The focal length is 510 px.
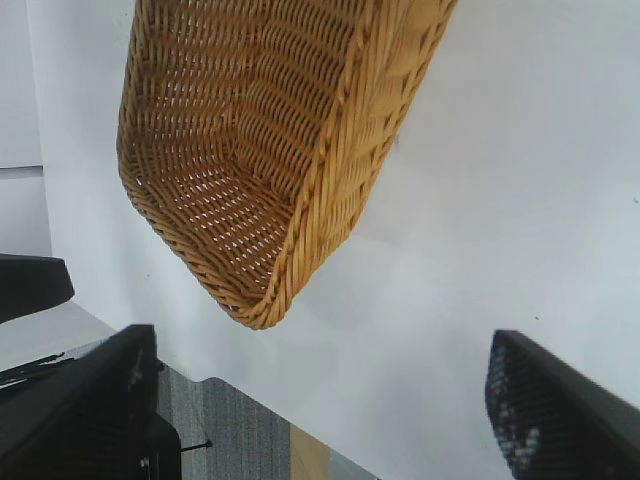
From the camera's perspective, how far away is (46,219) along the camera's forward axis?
0.82m

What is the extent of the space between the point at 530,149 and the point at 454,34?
0.07m

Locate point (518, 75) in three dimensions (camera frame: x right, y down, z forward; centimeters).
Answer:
(9.2, -7.3, 24.0)

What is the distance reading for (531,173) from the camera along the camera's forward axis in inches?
9.59

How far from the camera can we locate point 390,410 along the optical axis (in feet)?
1.10

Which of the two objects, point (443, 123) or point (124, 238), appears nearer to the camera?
point (443, 123)

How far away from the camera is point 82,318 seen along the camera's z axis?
82.2 cm

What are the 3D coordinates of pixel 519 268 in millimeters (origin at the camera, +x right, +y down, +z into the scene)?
(98, 18, 256)

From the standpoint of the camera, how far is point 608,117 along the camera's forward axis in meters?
0.22

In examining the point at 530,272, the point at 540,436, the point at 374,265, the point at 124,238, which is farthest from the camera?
the point at 124,238

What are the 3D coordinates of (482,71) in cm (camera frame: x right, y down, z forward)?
(7.9, -7.9, 25.1)

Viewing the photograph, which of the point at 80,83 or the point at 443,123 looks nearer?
the point at 443,123

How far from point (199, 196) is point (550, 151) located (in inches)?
8.87

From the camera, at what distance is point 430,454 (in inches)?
12.55

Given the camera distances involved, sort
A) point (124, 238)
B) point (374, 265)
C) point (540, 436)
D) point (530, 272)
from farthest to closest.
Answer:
1. point (124, 238)
2. point (374, 265)
3. point (530, 272)
4. point (540, 436)

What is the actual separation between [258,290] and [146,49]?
0.540ft

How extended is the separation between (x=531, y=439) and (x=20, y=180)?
2.839 ft

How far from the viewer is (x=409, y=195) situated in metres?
0.29

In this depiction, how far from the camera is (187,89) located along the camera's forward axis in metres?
0.34

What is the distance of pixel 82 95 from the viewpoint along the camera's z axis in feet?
2.00

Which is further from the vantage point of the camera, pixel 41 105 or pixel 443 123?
pixel 41 105

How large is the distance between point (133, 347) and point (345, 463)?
0.31 metres

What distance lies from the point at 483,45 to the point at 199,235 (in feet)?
0.67
